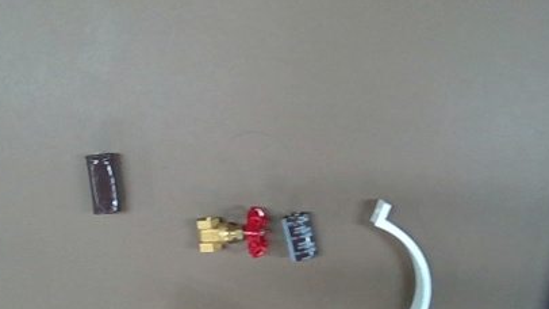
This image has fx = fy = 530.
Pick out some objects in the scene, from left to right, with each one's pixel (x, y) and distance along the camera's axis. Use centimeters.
black terminal block: [104, 174], 53.9 cm
black terminal block: [300, 237], 53.9 cm

